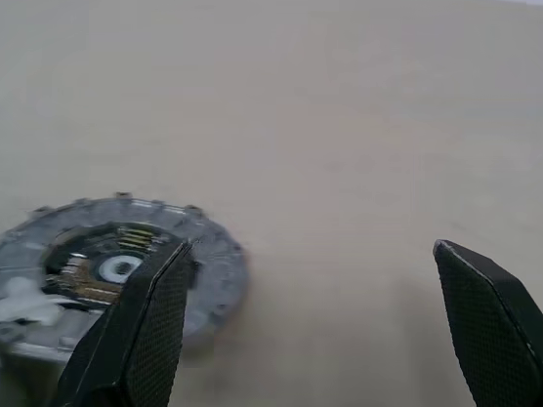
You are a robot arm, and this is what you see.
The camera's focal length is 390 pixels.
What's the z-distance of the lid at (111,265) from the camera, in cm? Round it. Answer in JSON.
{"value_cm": 12}
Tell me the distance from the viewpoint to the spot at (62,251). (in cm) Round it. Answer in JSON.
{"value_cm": 13}
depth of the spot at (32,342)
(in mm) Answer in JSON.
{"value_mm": 99}
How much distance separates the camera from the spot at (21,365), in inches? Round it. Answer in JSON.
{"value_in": 4}
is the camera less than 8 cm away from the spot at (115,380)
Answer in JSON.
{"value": true}
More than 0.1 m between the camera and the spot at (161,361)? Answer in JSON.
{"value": false}
